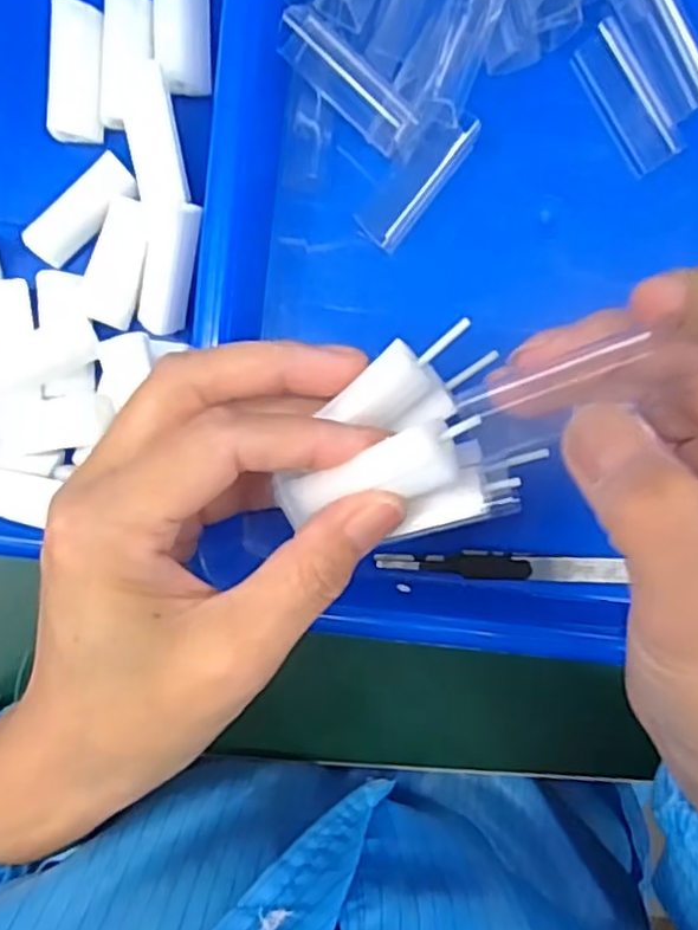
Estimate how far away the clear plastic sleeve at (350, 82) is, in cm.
26.8
